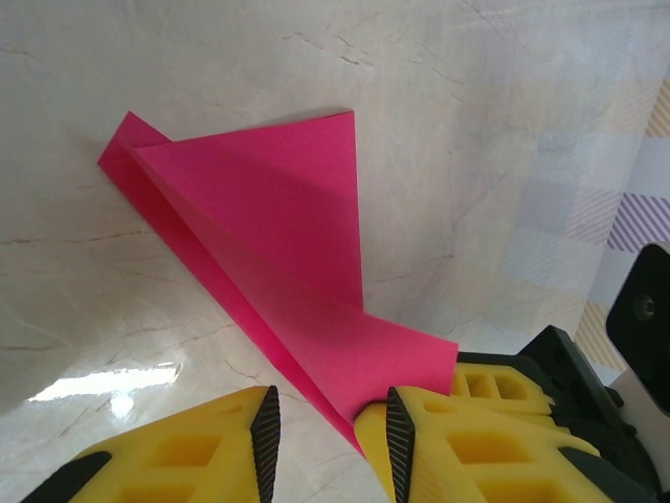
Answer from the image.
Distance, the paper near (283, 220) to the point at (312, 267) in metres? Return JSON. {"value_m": 0.023}
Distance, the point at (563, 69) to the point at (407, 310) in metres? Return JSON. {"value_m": 0.203}
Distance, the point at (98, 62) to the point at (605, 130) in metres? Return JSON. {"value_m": 0.460}
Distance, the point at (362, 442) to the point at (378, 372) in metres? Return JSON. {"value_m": 0.029}
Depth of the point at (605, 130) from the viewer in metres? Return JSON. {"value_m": 0.402}
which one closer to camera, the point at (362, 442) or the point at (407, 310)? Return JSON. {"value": "point at (362, 442)"}
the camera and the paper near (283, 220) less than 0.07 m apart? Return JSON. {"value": false}
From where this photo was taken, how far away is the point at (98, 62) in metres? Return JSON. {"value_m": 0.082}
